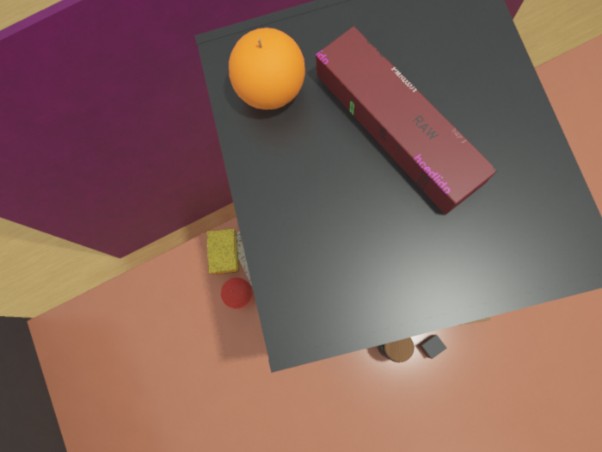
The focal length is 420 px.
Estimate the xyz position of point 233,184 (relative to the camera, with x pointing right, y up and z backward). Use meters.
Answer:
(-0.067, 0.041, -0.420)

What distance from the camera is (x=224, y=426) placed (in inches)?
38.24

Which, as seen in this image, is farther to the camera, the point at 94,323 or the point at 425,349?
the point at 94,323

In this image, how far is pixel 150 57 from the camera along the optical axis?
3.097 ft

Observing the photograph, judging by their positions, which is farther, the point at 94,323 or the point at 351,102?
the point at 94,323

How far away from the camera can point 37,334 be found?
1.061 metres

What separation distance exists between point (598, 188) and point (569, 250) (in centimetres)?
82.1

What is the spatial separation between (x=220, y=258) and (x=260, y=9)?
585 mm

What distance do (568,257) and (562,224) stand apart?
0.100 feet

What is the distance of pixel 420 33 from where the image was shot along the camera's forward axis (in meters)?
0.444

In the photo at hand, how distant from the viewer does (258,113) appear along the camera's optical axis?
437 millimetres

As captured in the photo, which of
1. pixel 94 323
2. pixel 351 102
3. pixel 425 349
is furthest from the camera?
pixel 94 323

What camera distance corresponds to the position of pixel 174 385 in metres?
1.003

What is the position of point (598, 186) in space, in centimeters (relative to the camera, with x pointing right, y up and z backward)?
(71.8, 9.5, -103.9)

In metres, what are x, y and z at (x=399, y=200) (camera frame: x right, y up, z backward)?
(0.093, 0.024, -0.402)

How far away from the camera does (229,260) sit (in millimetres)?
1031

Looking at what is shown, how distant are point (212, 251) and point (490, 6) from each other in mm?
780

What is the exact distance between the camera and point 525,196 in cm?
39.3

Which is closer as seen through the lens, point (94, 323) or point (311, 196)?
point (311, 196)

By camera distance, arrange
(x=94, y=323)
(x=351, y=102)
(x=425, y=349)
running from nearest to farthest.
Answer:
(x=351, y=102)
(x=425, y=349)
(x=94, y=323)

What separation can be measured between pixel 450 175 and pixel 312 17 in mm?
233

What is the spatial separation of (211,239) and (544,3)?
198.3cm

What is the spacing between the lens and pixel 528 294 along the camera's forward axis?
0.371 meters
